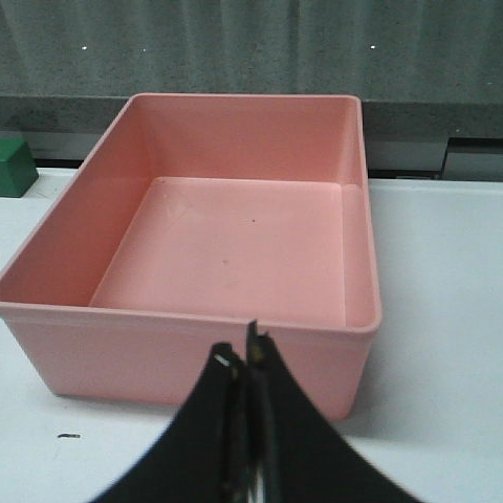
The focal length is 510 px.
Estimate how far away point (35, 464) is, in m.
0.340
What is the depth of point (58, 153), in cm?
63.8
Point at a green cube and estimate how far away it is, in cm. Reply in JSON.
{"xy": [3, 170], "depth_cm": 57.1}
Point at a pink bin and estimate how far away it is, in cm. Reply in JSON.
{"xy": [215, 214], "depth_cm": 54.4}
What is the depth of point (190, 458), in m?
0.071
